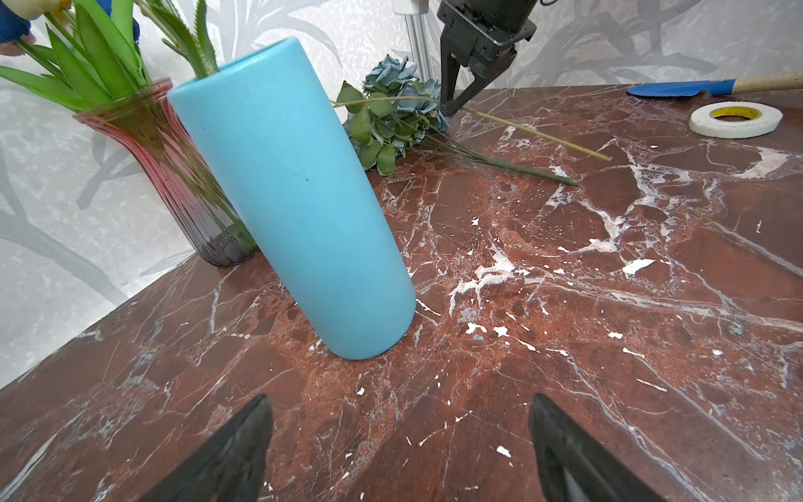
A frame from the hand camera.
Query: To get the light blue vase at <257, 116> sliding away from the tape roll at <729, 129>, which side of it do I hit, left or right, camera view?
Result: right
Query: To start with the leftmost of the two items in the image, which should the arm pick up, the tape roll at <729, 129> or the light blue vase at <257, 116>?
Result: the light blue vase
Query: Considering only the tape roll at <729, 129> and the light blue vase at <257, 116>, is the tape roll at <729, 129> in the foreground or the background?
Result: the background
